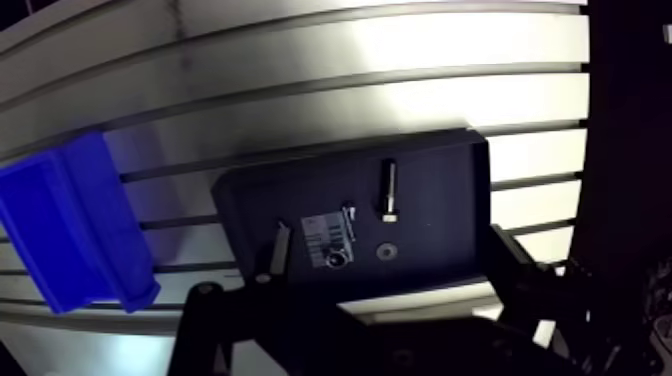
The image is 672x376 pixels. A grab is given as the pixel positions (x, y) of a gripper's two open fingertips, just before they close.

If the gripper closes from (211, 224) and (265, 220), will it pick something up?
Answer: Yes

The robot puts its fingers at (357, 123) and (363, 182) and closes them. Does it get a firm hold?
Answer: Yes

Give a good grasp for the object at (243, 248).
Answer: [[345, 138], [351, 172]]

